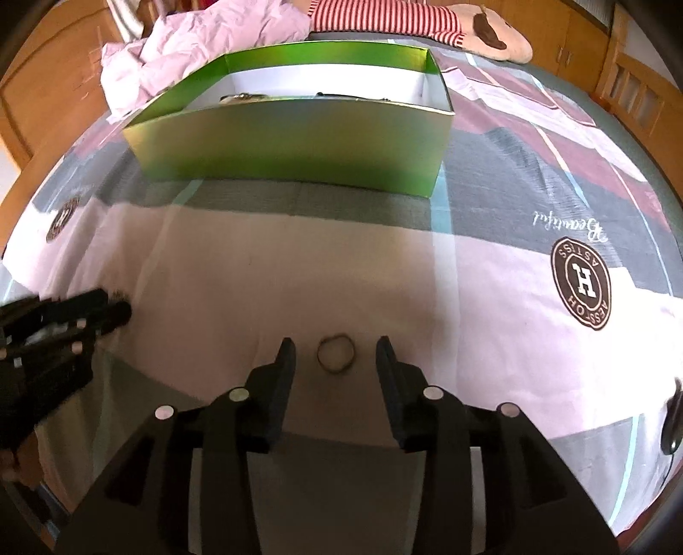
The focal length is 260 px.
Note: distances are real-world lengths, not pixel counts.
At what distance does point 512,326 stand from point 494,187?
0.408 feet

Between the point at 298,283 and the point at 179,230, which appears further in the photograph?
the point at 179,230

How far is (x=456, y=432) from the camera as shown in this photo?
0.059m

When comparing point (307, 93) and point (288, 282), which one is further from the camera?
point (307, 93)

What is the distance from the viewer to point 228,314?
14.4cm

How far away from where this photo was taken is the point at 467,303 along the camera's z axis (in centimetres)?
14.2

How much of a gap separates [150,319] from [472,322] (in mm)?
204

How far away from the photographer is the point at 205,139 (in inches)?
6.40

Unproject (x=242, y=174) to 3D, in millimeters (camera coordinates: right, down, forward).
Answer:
(-78, -85, 194)

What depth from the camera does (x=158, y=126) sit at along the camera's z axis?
0.492 ft

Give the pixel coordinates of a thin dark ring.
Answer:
[335,354]

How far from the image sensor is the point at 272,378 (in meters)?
0.088

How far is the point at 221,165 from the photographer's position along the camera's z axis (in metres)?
0.187

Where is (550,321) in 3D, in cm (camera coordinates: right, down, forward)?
(14.1, 2.9, 13.1)

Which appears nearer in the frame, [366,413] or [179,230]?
[366,413]

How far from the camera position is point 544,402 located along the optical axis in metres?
0.107

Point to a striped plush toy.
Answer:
[427,21]

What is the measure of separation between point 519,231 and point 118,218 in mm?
365

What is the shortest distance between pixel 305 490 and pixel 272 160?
0.687ft
